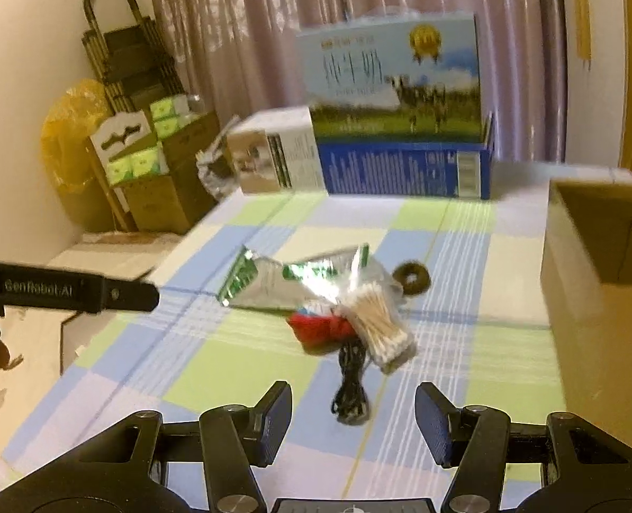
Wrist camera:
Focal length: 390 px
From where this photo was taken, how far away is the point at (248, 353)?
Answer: 41.7 cm
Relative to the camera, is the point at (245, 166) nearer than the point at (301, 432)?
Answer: nope
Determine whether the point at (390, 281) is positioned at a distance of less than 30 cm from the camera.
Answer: nope
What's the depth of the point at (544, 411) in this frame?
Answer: 27.3 cm
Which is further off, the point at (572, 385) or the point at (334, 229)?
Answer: the point at (334, 229)
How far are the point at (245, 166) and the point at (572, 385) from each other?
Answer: 65.6 cm
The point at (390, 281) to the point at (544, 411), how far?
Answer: 21.3 cm
